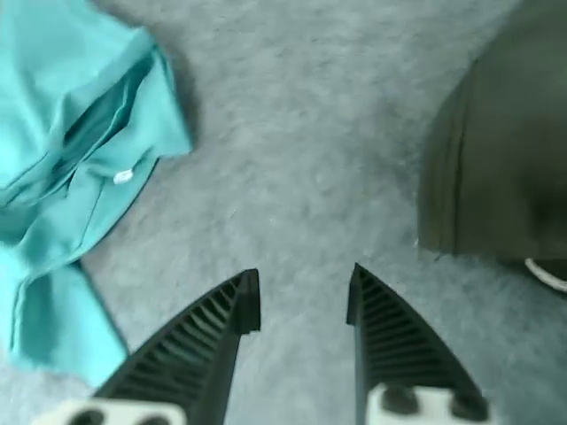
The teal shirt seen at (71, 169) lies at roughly 25.8 centimetres from the camera.
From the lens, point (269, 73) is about 22.7 centimetres away.
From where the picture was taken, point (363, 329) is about 10.2 centimetres away.
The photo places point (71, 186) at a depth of 25.6 centimetres.
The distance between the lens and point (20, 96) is 23.8 centimetres.
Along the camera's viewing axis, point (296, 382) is 22.3 centimetres out.
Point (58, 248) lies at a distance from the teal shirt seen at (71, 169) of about 5.1 centimetres.
